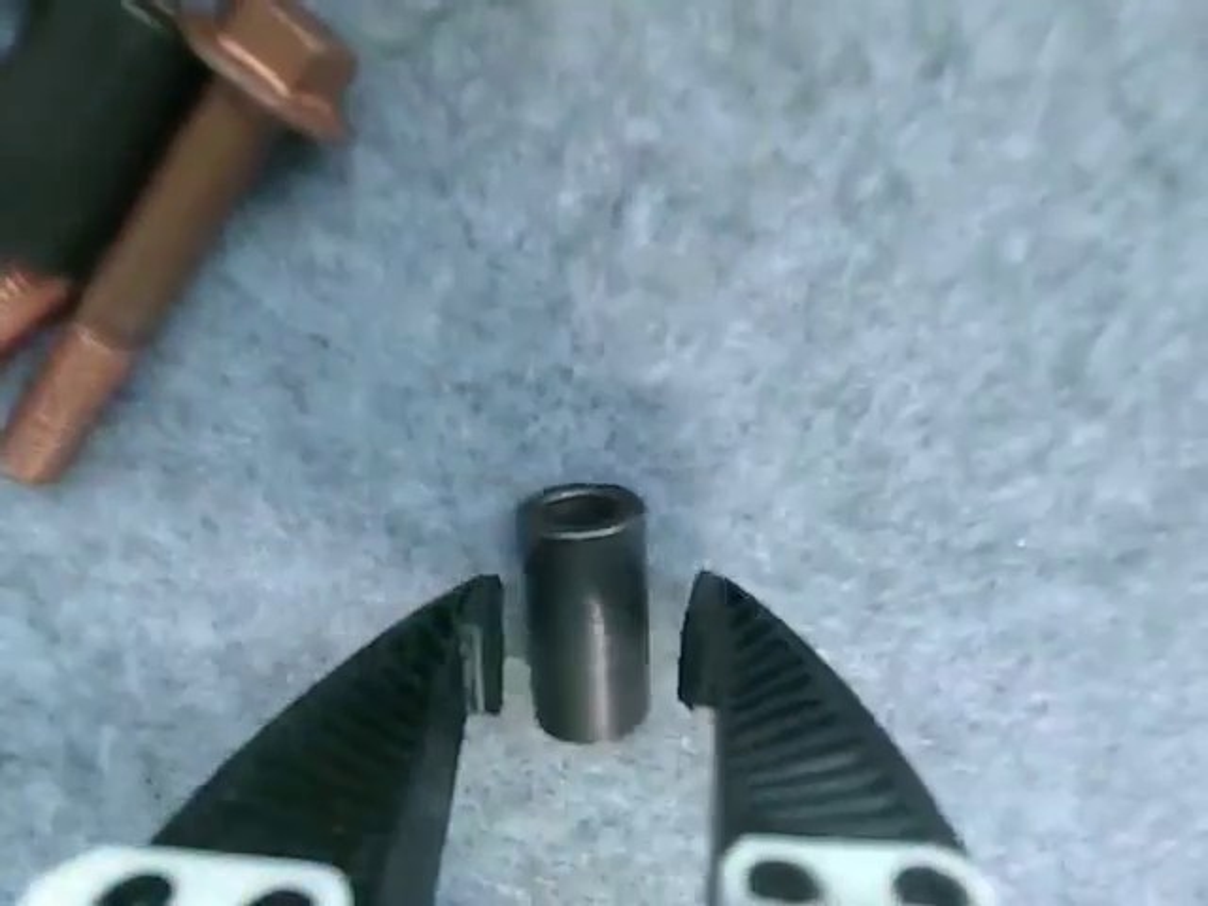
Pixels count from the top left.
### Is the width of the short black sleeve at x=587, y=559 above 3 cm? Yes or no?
no

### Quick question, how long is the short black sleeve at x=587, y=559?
3.6 cm

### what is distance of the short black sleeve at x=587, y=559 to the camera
11.1 cm

